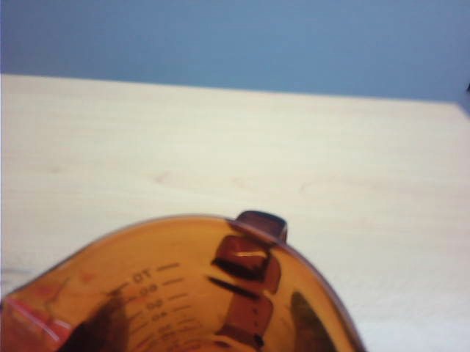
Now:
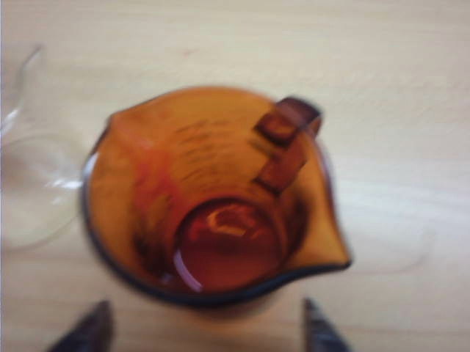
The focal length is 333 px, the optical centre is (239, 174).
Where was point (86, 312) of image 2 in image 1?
out of view
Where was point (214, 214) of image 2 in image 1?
out of view
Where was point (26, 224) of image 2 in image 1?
out of view
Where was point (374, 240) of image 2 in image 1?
out of view
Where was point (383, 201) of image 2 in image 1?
out of view
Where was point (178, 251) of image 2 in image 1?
out of view
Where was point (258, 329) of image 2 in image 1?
out of view
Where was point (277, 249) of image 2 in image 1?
out of view
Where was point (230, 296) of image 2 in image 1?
moved
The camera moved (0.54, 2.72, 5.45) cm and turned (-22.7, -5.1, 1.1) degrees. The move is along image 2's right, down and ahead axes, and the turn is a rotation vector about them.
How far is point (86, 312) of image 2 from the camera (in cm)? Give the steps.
Match in image 1: out of view, so can't triangulate
Depth by eye: about 12.5 cm
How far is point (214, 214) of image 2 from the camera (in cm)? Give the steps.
Match in image 1: out of view, so can't triangulate
Depth by eye: about 14.0 cm
